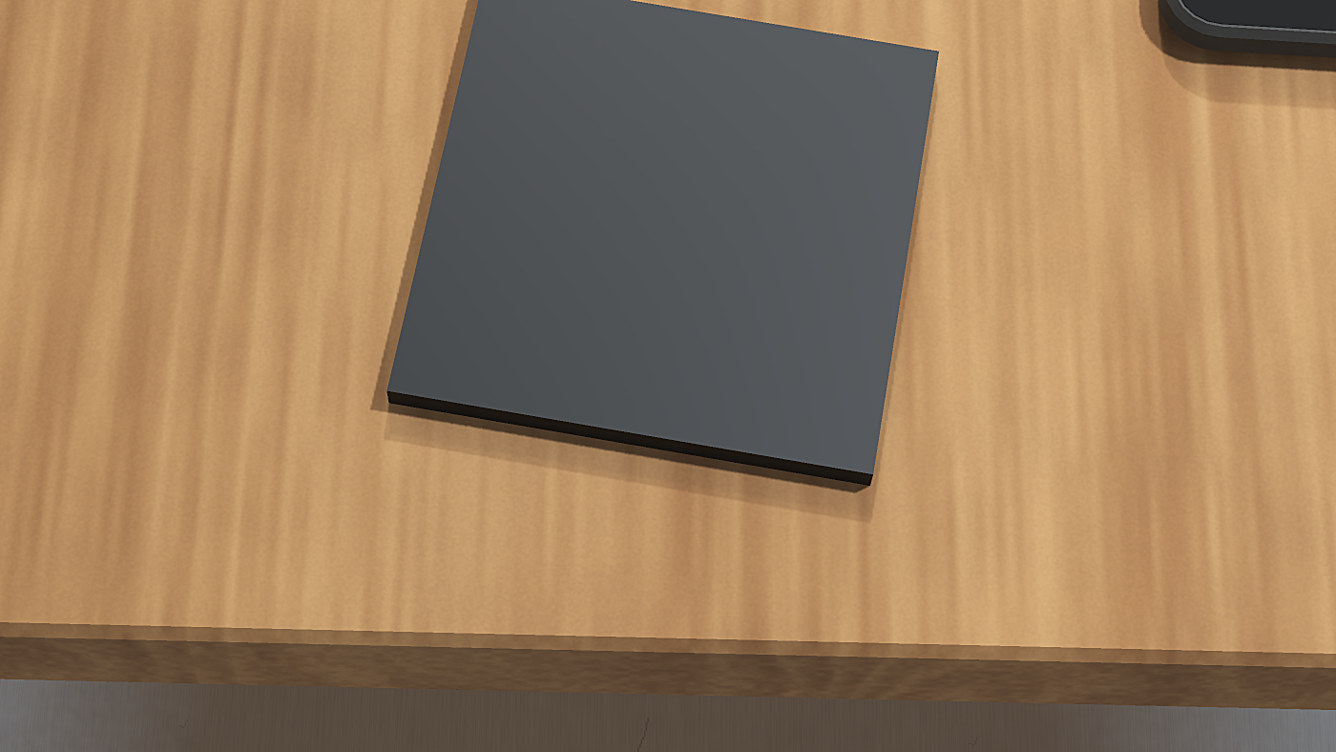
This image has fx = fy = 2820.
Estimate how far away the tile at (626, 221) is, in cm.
52.0
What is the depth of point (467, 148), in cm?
52.5
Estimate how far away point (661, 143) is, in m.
0.527
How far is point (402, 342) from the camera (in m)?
0.509
